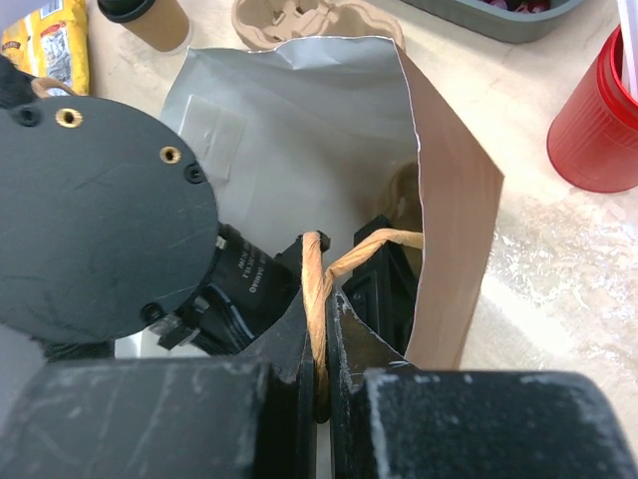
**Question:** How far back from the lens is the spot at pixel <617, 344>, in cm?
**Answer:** The depth is 36.5 centimeters.

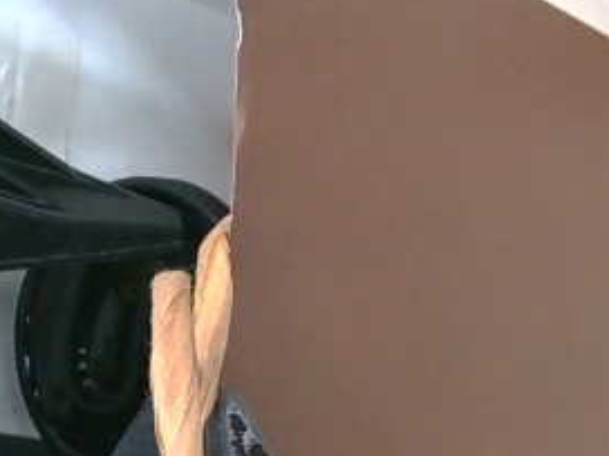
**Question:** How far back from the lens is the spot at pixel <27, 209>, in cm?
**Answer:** The depth is 17.1 centimeters.

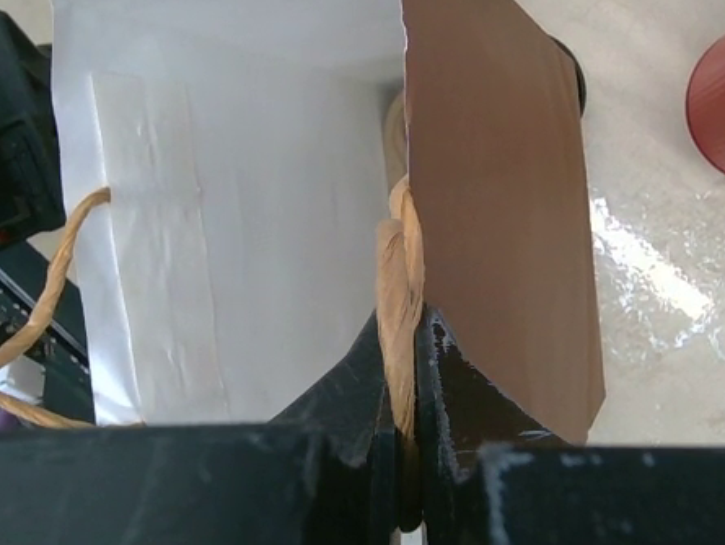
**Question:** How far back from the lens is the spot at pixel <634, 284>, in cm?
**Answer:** The depth is 41.1 centimeters.

